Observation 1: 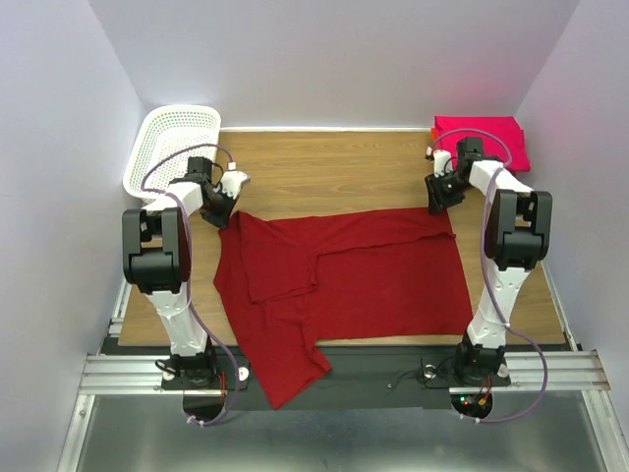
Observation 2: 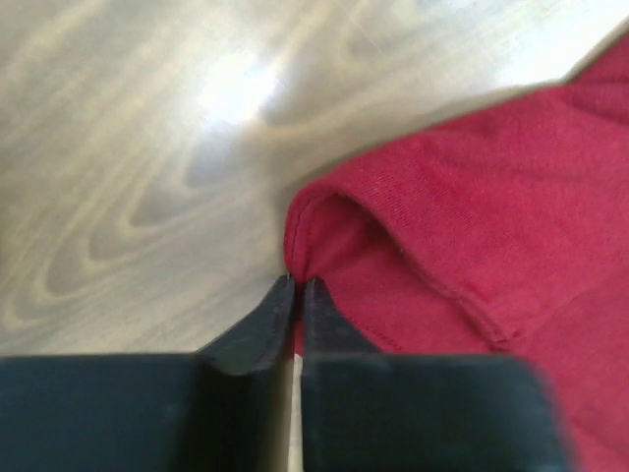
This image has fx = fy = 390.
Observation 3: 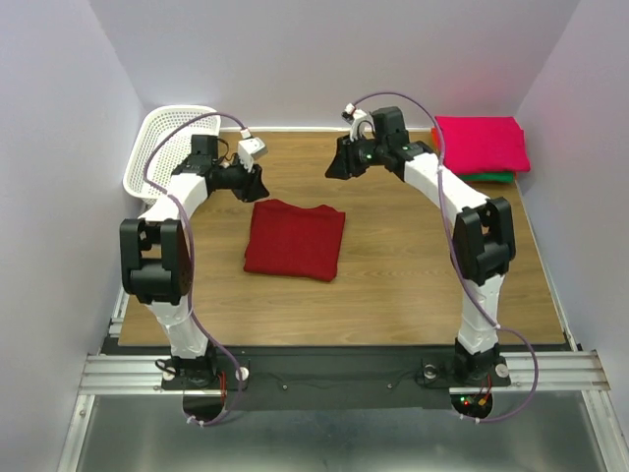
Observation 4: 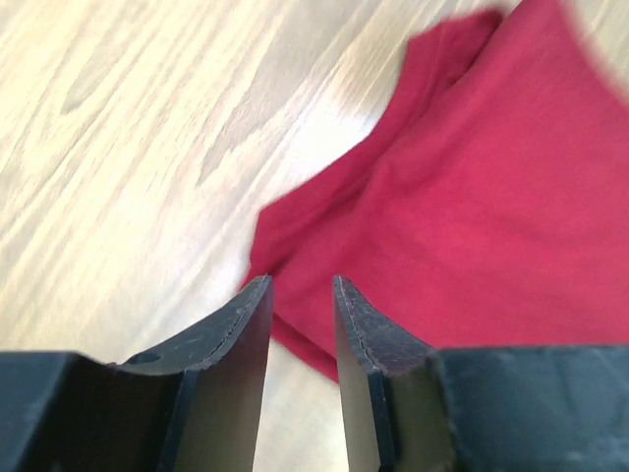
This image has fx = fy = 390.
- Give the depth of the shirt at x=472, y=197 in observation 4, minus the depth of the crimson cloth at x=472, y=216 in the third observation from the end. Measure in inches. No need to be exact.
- 5 in
